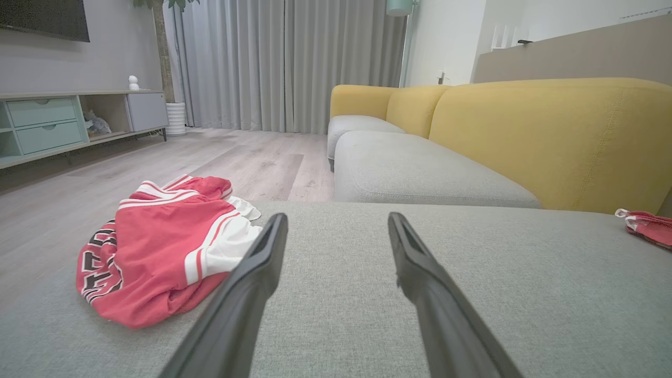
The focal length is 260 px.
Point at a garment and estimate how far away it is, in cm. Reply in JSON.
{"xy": [157, 247], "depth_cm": 26.5}
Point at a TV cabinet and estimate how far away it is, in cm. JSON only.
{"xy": [63, 120], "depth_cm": 151.8}
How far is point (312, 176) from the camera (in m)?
1.81
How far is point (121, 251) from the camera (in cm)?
24.8
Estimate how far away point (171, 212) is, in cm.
30.6
